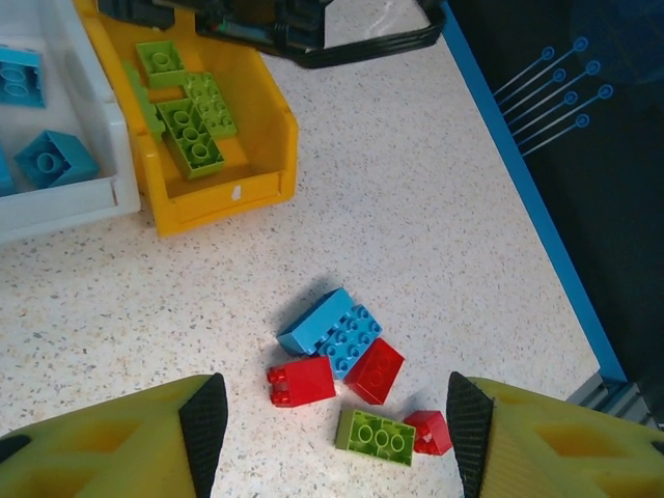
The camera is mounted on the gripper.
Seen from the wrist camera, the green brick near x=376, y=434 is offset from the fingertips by 32 millimetres right.
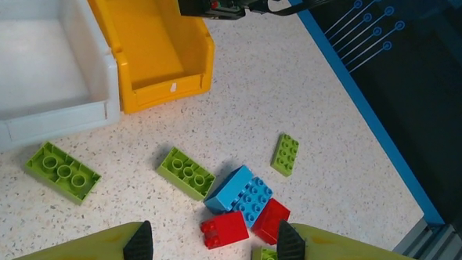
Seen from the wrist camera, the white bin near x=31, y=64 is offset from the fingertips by 213 millimetres left.
